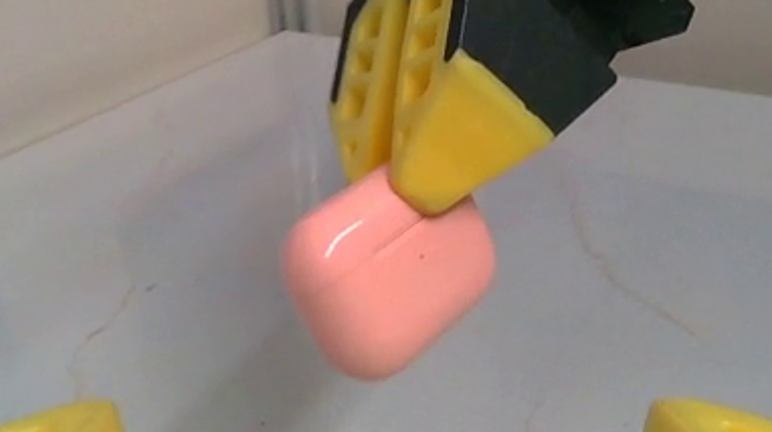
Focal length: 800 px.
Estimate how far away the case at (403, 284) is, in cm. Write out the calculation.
Real size ≈ 4.2 cm
Edge pixels: (342, 192), (438, 335)
Size in pixels = √((438 − 342)² + (335 − 192)²) = 172 px
Depth = focal length × real size / size in pixels = 800 × 4.2 / 172 = 19.5 cm
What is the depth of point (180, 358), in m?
0.37
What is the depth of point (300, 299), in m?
0.18
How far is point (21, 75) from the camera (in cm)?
62.5
